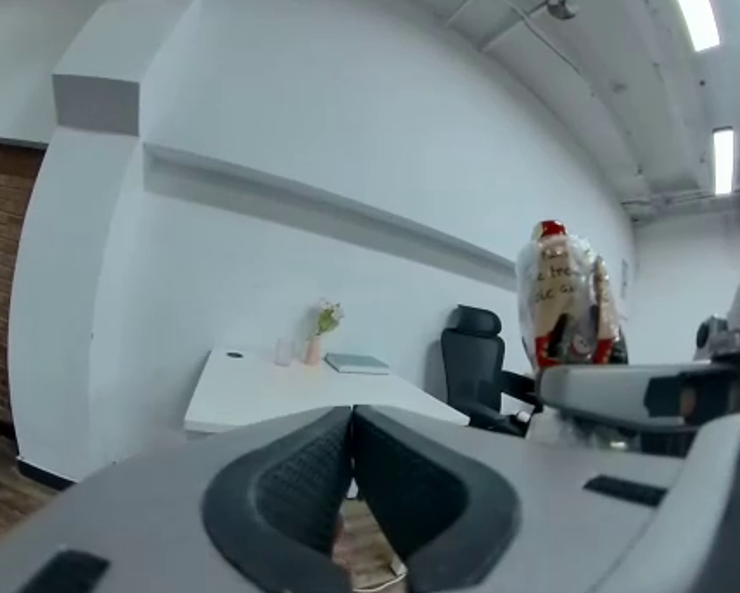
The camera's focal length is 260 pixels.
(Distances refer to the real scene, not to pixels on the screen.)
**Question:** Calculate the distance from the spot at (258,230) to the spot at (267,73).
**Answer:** approx 0.70 metres

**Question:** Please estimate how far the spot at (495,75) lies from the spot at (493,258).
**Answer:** It's about 1.46 metres.

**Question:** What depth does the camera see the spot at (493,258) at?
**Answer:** Roughly 1.59 metres from the viewpoint.

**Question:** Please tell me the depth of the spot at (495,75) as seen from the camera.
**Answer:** It's about 1.52 metres away.

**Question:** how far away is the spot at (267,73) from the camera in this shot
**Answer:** 0.83 metres from the camera.

